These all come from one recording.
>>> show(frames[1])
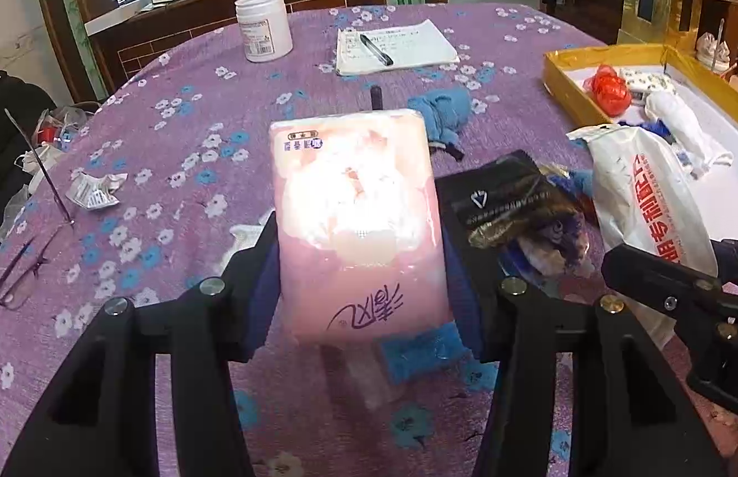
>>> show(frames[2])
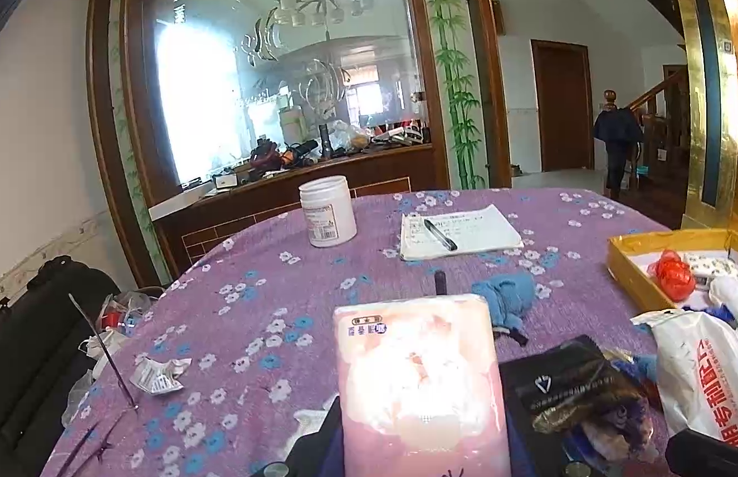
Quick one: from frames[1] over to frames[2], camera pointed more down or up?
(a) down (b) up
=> (b) up
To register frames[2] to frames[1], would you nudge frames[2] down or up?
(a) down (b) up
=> (b) up
